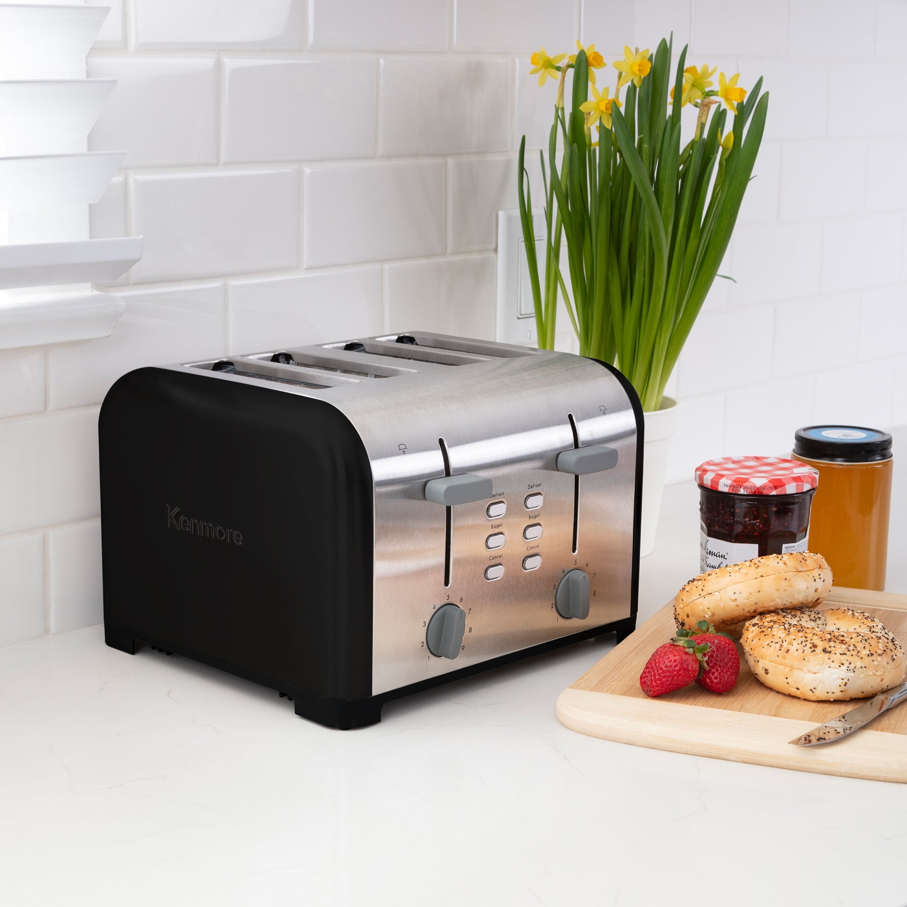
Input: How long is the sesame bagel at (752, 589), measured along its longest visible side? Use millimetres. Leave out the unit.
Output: 97
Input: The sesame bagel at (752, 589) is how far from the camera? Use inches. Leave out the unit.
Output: 45.7
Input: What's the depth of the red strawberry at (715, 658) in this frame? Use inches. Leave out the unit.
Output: 44.1
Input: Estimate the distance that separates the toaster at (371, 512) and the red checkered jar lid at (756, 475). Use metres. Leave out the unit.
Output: 0.278
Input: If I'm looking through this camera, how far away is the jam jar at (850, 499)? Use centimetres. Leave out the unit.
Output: 132.0
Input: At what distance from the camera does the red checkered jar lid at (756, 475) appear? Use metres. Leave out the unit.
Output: 1.231
